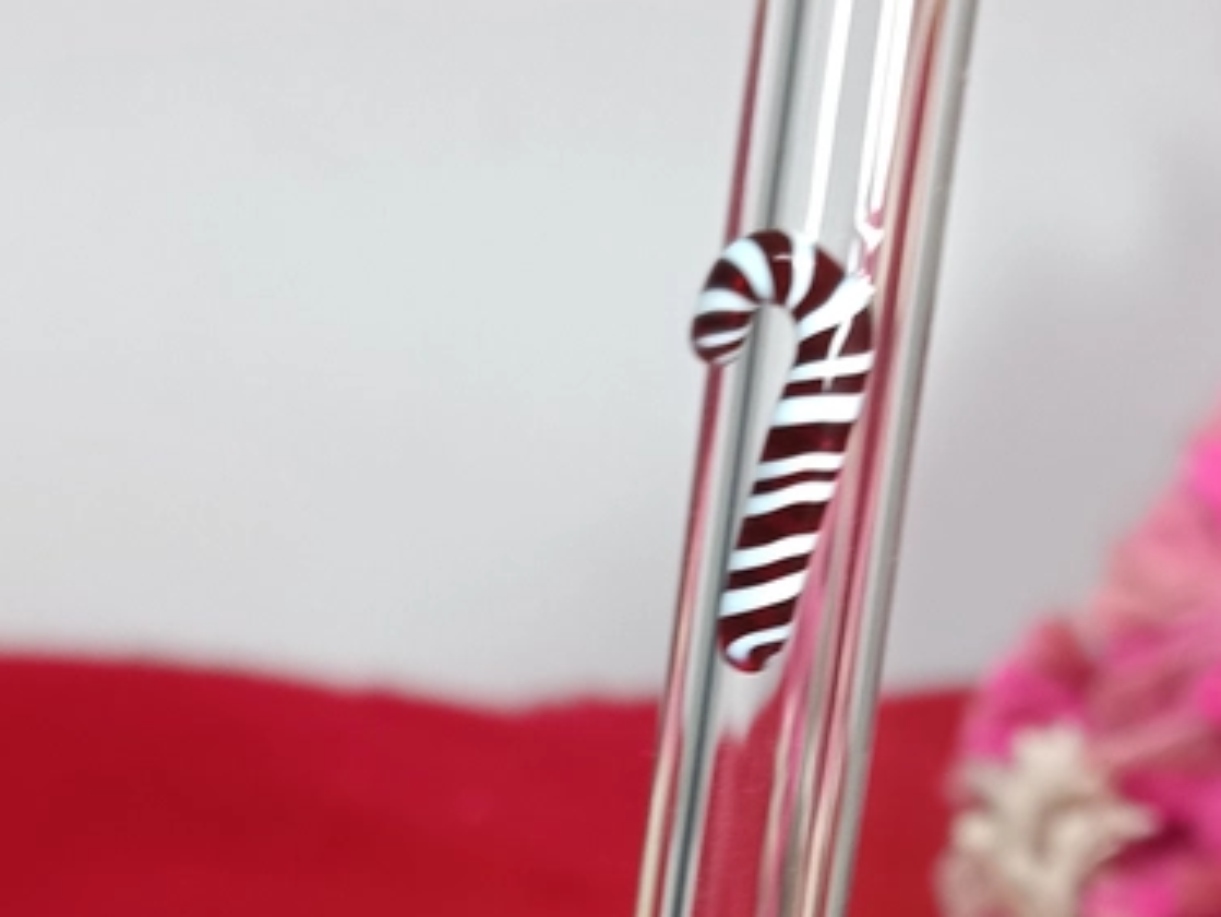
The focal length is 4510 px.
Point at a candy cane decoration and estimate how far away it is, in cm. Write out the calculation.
Position in the image: (793, 420)
Opposite edges: (764, 666), (797, 240)
Apparent size = √((797 − 764)² + (666 − 240)²) = 427 px
True size ≈ 1.8 cm
Depth = focal length × true size / apparent size = 4510 × 1.8 / 427 = 19.0 cm
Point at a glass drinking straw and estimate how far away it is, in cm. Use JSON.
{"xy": [757, 849], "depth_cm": 19.5}
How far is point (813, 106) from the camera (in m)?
0.19
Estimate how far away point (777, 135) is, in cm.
18.9
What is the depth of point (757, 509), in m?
0.19
